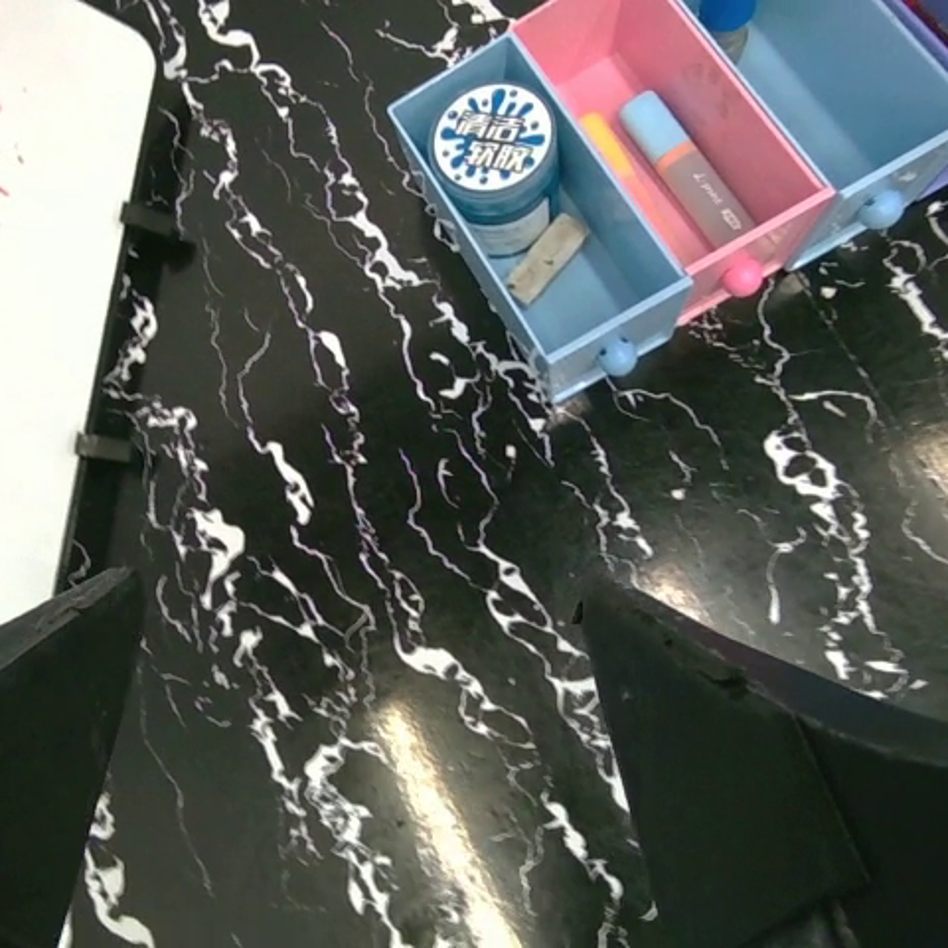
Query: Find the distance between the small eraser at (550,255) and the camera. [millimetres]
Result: 426 mm.
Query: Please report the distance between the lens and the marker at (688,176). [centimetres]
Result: 41.4 cm.
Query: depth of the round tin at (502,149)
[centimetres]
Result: 37.9 cm.
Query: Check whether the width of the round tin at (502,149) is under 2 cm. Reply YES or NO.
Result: NO.
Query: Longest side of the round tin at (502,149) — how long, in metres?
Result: 0.083 m.
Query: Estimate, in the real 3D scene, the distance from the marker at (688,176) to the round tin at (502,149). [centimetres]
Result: 11.2 cm.
